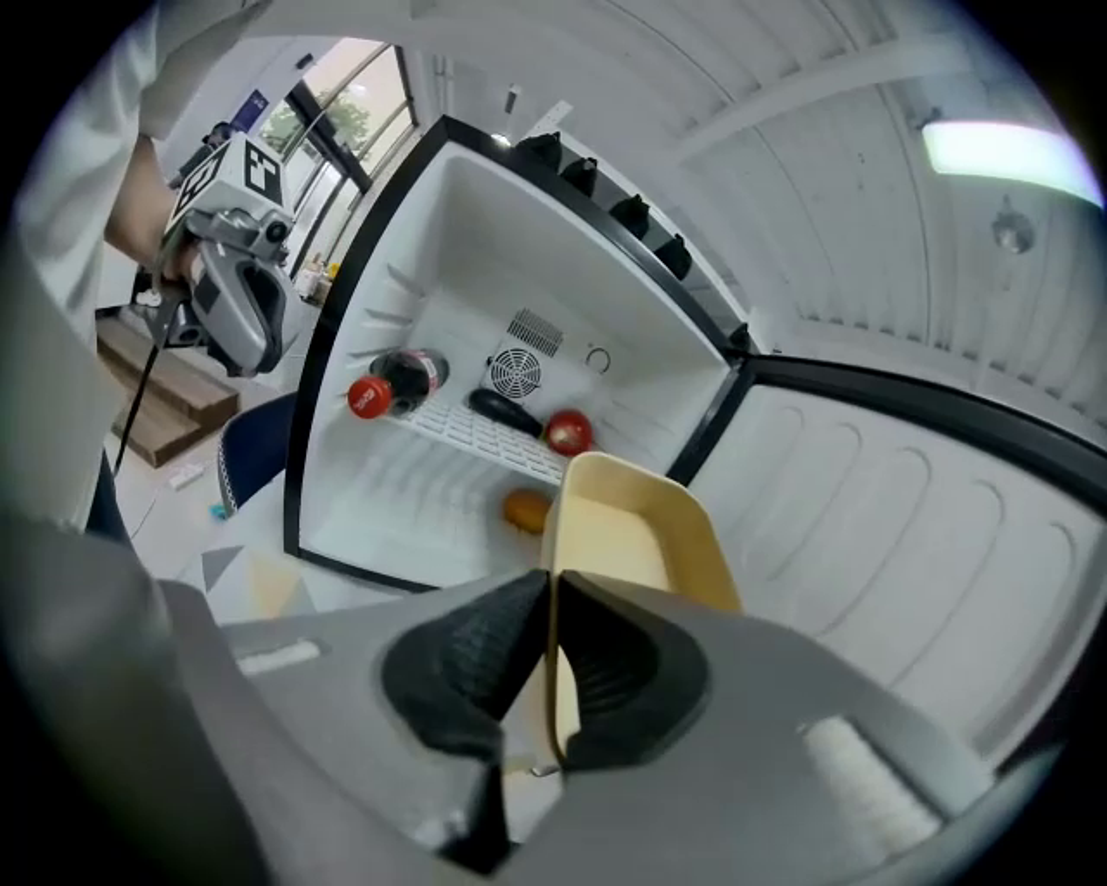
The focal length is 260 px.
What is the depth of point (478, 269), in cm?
33.9
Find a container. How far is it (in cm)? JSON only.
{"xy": [632, 535], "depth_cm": 17.0}
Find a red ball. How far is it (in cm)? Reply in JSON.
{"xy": [568, 431], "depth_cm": 43.6}
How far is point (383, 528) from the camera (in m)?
0.314
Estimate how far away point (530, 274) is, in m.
0.345
